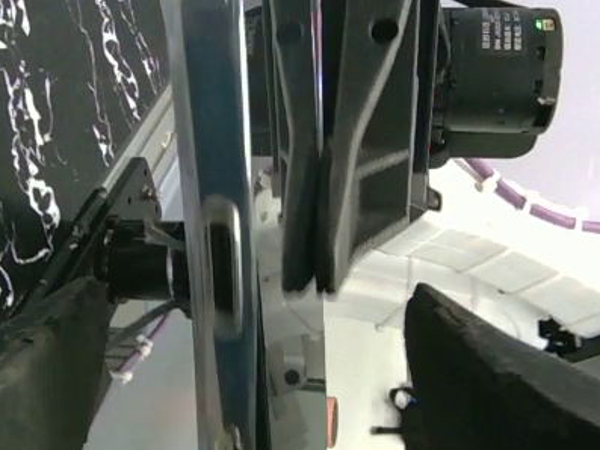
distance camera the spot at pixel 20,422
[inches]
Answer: 4 in
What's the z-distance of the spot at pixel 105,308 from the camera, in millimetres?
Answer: 149 mm
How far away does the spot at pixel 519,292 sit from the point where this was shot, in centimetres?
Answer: 43 cm
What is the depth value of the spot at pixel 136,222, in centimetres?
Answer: 49 cm
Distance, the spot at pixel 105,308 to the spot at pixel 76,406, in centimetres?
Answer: 3 cm
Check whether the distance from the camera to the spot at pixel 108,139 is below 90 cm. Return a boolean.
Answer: true
